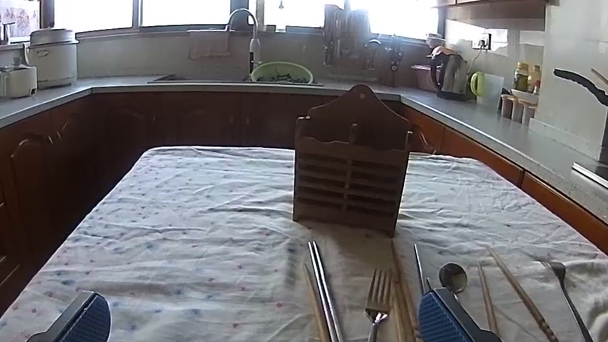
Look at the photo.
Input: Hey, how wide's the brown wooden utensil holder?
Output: 5.7 in
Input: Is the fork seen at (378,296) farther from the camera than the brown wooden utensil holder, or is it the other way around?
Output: The brown wooden utensil holder
